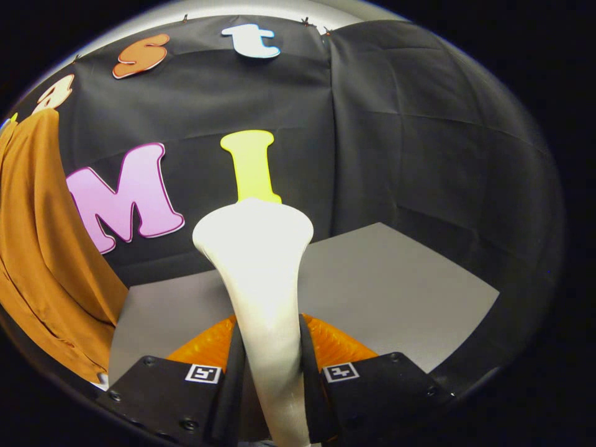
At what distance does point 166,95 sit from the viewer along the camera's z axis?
1.333 feet

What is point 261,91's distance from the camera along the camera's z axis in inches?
22.18

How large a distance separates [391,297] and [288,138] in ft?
2.188

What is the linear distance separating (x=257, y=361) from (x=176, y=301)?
0.703 feet

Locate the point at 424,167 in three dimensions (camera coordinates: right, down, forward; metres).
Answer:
(0.466, -0.232, 0.609)

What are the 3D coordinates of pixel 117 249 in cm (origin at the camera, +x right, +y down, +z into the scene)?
(-60.0, 9.3, 47.8)

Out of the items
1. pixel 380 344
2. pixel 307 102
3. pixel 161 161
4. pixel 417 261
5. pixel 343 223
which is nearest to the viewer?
pixel 380 344

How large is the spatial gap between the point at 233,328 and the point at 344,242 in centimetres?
28.6

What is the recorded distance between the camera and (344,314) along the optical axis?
0.218m

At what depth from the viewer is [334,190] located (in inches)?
34.81

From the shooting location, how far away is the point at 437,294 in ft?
0.747

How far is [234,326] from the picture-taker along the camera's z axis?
0.114 meters

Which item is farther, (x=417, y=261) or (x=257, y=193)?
(x=257, y=193)

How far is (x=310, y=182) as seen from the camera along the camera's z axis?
80.0 cm

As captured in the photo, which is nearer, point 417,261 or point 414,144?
point 417,261

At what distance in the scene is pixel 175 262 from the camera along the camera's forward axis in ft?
2.015

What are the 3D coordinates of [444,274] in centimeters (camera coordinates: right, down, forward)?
(24.6, 9.1, 26.2)

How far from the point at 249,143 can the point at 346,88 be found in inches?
20.47

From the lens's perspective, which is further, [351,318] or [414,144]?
[414,144]

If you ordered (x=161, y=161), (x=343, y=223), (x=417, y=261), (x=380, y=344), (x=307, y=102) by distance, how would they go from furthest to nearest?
(x=343, y=223)
(x=307, y=102)
(x=161, y=161)
(x=417, y=261)
(x=380, y=344)

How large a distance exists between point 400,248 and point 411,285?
0.330 ft

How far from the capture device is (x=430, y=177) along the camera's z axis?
603 millimetres

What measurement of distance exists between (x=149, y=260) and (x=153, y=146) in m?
0.442
